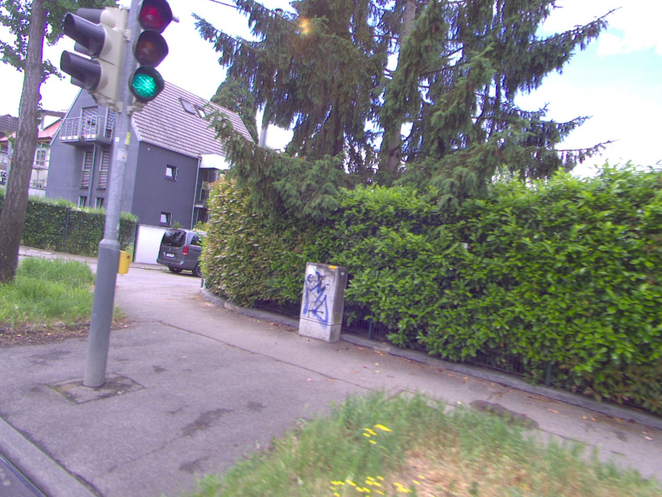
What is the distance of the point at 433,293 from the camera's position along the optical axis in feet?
18.1

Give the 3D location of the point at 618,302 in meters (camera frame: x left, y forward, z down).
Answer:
(-3.11, 4.22, 0.56)

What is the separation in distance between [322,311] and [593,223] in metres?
3.78

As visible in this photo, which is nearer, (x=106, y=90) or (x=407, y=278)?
(x=106, y=90)

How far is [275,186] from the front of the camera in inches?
258

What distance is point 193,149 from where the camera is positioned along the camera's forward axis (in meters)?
27.2

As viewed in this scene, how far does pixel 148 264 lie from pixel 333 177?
50.0ft

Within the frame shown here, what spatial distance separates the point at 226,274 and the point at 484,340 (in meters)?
4.98

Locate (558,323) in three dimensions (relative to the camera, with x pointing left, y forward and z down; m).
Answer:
(-2.61, 4.51, 0.83)

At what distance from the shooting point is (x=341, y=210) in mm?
6654

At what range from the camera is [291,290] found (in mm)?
6995

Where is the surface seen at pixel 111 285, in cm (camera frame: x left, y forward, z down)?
(190, 369, 32)

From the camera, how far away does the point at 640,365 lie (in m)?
4.15

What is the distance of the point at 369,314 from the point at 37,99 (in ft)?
19.5

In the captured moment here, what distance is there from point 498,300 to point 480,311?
28 centimetres

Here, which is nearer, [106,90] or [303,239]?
[106,90]

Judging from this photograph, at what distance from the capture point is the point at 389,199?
20.3 feet

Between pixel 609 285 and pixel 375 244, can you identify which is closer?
pixel 609 285

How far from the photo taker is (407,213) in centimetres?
595

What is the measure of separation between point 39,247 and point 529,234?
1844 centimetres

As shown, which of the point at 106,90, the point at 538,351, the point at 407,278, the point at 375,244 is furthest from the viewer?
the point at 375,244

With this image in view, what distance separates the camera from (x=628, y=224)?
4.43 m

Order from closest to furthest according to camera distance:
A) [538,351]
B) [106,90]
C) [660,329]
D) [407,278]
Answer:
[106,90], [660,329], [538,351], [407,278]
